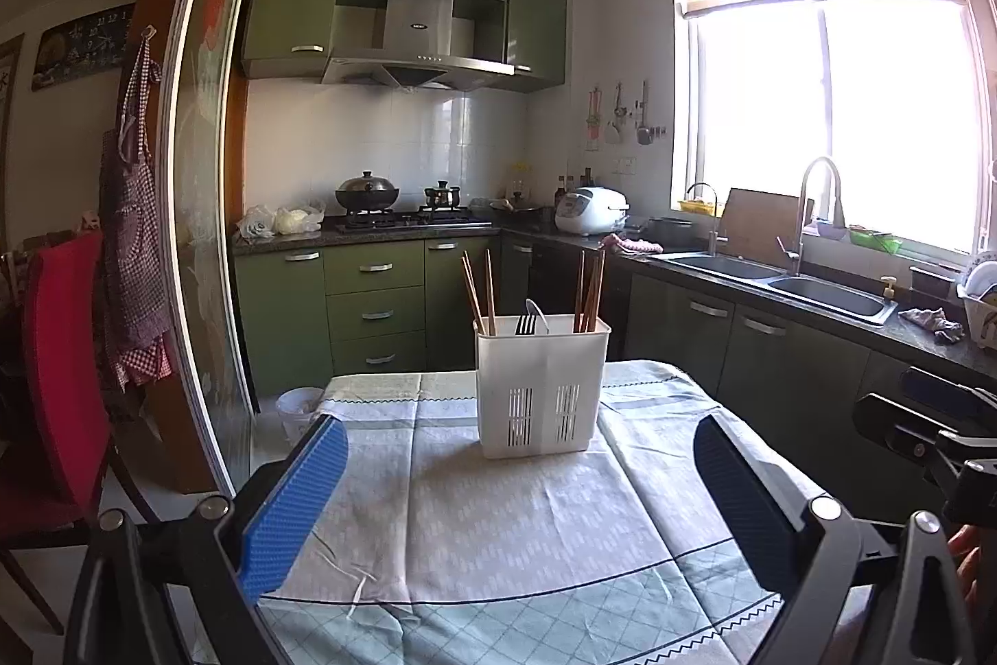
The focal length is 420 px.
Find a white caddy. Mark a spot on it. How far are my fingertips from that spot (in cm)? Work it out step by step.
Where the fingertips would meet: at (518, 413), depth ≈ 13.1 cm
White caddy: at (543, 392), depth ≈ 45.4 cm
Forward = object depth - fingertip depth = 45.4 - 13.1 = 32.3 cm
Right of the fingertips ≈ 2.6 cm
Down from the fingertips ≈ 6.3 cm
Straight-line distance = √(forward² + right² + down²) = √(32.3² + 2.6² + 6.3²) = 33.0 cm
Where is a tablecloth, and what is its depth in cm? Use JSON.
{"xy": [495, 539], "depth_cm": 35.0}
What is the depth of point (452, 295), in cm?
204.6
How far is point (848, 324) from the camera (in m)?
0.75
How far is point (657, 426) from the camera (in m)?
0.55
